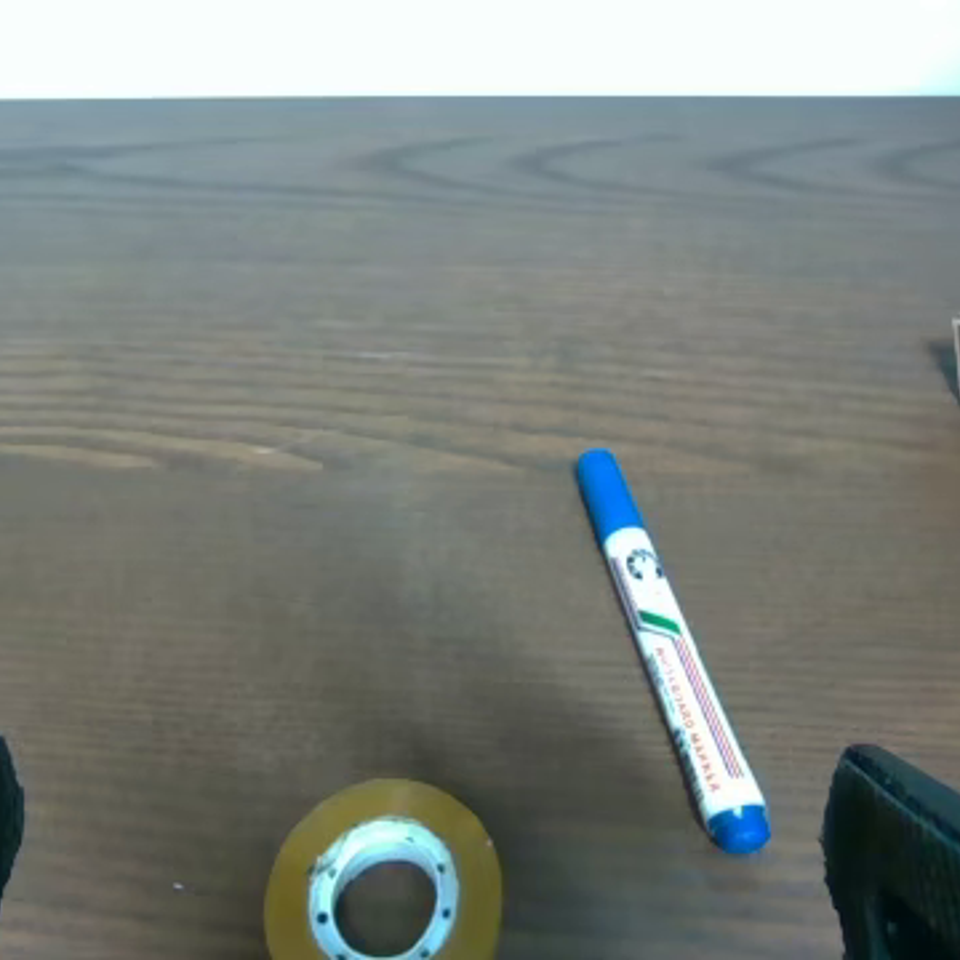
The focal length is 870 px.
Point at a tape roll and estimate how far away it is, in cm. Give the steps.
Position in the image: (388, 822)
Edge pixels: (273, 869), (500, 869)
Size in the image = 500 - 273 = 227 px
Real size ~ 5.4 cm
Distance = focal length * real size / size in the image = 870 * 5.4 / 227 = 20.7 cm
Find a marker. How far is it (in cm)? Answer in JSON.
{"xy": [708, 745], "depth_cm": 23.1}
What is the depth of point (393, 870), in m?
0.22
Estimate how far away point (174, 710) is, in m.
0.26
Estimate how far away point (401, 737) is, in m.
0.25
